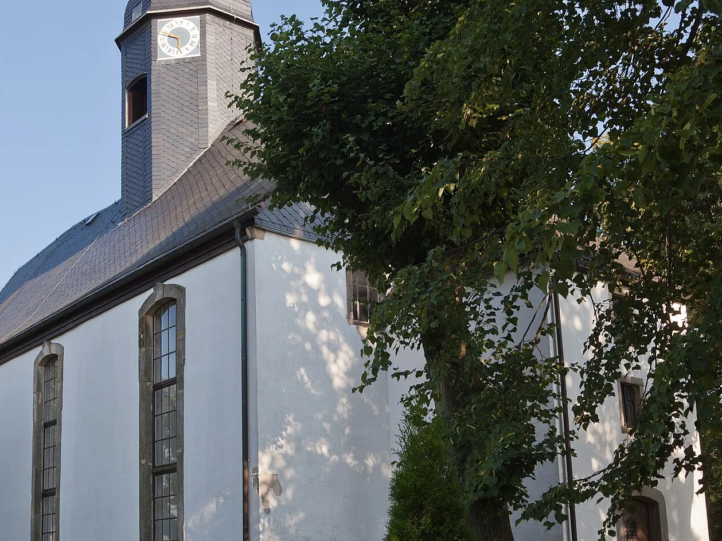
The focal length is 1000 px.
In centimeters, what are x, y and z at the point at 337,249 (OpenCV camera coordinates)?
(-28, -25, 1171)

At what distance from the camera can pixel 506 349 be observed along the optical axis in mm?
9460

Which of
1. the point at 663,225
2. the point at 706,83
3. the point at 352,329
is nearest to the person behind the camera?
the point at 706,83

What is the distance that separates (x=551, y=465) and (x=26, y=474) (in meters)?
11.5

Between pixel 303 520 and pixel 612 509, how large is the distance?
7316 mm

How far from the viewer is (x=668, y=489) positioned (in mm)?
18834

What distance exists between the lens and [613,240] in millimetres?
8343

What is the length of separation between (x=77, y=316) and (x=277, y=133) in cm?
1014

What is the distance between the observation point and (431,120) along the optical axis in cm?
1057

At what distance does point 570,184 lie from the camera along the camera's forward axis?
5749 mm

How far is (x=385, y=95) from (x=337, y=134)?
68 centimetres

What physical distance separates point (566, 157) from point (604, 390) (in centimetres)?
223

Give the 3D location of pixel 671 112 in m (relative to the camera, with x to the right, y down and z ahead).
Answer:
(1.38, -0.71, 4.54)

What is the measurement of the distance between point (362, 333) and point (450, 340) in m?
7.45

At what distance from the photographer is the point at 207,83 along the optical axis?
2210 cm

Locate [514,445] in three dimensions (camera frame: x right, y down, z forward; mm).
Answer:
(1241, 1417, 8326)

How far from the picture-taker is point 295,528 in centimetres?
1442

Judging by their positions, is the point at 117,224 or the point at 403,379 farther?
the point at 117,224

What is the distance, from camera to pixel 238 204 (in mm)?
15040

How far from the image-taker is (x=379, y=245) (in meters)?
11.3

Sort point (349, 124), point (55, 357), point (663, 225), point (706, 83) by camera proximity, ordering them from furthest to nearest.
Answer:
point (55, 357), point (349, 124), point (663, 225), point (706, 83)

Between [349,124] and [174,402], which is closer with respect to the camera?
[349,124]

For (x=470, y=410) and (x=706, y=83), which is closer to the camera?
(x=706, y=83)
